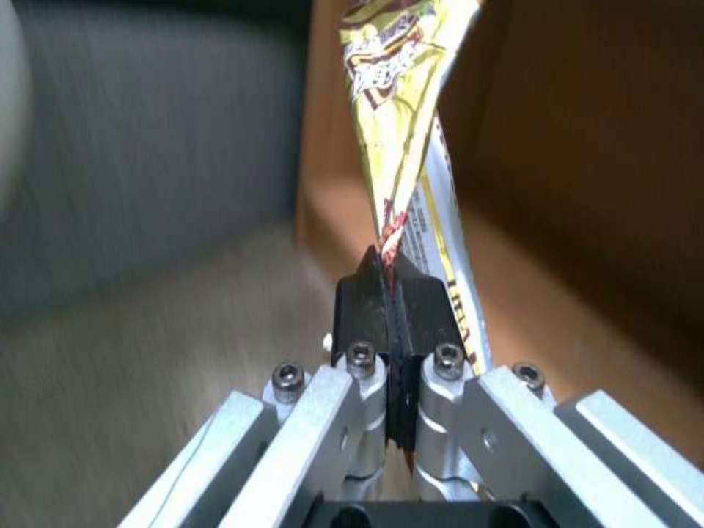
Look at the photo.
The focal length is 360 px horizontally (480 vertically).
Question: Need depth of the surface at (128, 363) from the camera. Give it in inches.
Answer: Approx. 11.8 inches

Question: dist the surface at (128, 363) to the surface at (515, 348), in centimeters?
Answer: Approx. 32.4 centimeters

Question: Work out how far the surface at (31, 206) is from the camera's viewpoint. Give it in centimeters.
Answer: Approx. 27.0 centimeters

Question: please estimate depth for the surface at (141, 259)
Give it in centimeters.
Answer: Approx. 34.5 centimeters

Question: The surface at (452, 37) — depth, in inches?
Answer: Approx. 4.7 inches

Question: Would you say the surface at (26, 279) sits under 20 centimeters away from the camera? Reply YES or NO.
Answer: NO

